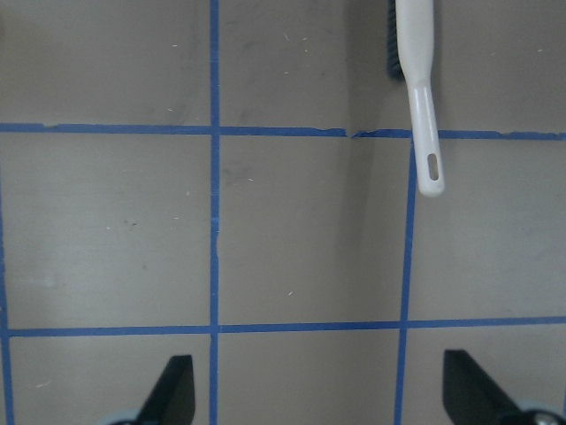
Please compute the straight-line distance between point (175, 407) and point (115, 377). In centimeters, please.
Around 43.9 cm.
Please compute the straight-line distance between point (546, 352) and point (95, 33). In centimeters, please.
Around 68.3 cm.
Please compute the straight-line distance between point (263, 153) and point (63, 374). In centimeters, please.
Around 36.0 cm.
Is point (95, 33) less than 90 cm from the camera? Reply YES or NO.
YES.
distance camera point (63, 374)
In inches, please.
Around 19.5 in.
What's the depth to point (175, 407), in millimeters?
The camera is 123 mm from point (175, 407).
